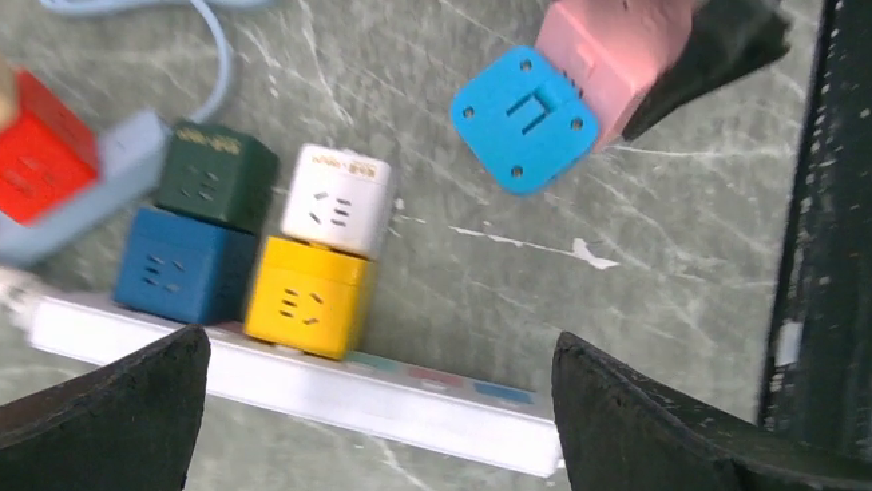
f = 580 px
Judging by the photo, is the long white power strip more to the left or more to the right than the yellow cube socket seen at (312, 280)? right
Considering only straight-line distance, is the blue cube seen at (190, 257) within 100 mm of the gripper's fingertips? Yes or no? no
Where the dark green cube socket seen at (222, 166) is the reference, is the long white power strip right or left of it in the photo? right
Does the white cube socket seen at (340, 197) lie to the left of the gripper? Yes or no? yes
Up or down in the image: which way must the dark green cube socket seen at (222, 166) move to reach the blue cube seen at (190, 257)? down
